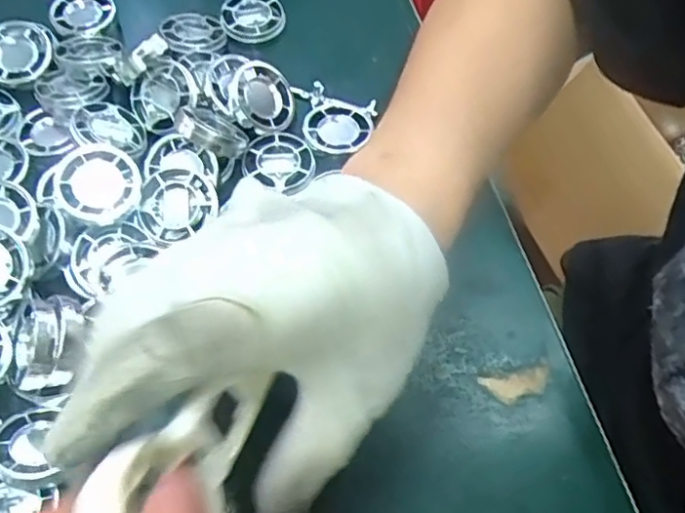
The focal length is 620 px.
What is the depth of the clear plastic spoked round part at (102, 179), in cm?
29.8
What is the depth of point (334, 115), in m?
0.347
